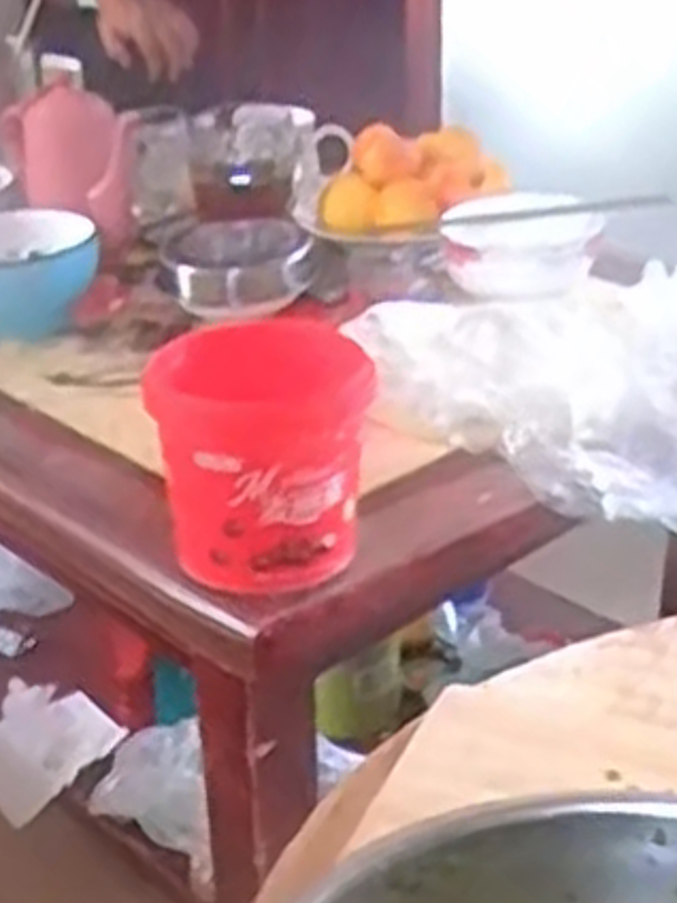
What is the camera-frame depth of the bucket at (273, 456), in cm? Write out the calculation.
Edges: (257, 319), (257, 595)
Physical span across the view ≈ 17.0 cm
Apparent span = 595 - 319 = 276 px
Focal length ≈ 1410 px
Depth = focal length × physical span / apparent span = 1410 × 17.0 / 276 = 86.8 cm
